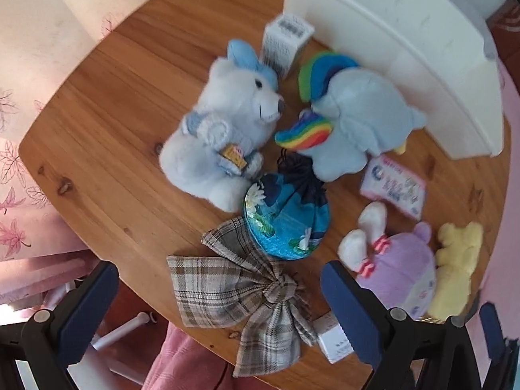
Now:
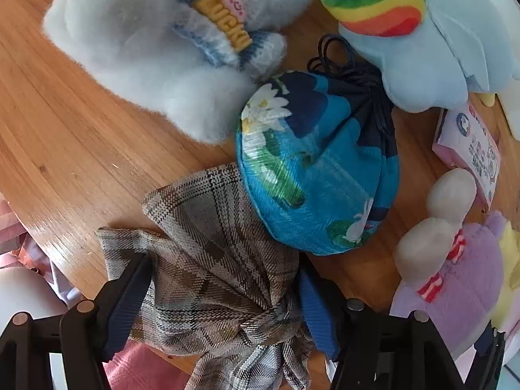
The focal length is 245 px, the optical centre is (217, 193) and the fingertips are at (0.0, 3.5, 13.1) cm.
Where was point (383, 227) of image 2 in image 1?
[327, 240]
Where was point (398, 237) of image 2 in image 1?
[338, 244]
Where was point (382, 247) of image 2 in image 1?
[329, 250]
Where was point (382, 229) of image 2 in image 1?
[326, 241]
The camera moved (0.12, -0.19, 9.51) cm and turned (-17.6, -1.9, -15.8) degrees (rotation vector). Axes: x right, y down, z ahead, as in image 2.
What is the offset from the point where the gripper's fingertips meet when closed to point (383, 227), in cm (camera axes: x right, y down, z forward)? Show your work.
In image 1: (327, 240)
Lens distortion: too large to triangulate
Depth by eye: about 11.2 cm
Right of the camera: about 9.2 cm
Down from the camera: about 1.8 cm
Offset = (right, down, depth) - fingertips = (9.2, 1.8, 11.2) - (0.0, 3.5, 13.1) = (9.2, -1.7, -1.9) cm
Between the fingers? no
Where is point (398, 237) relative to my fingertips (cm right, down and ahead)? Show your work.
In image 1: (338, 244)
Lens distortion: too large to triangulate
Depth by eye: about 11.1 cm
Right of the camera: about 10.4 cm
Down from the camera: about 2.5 cm
Offset = (right, down, depth) - fingertips = (10.4, 2.5, 11.1) - (0.0, 3.5, 13.1) = (10.4, -1.0, -2.0) cm
Between the fingers? no
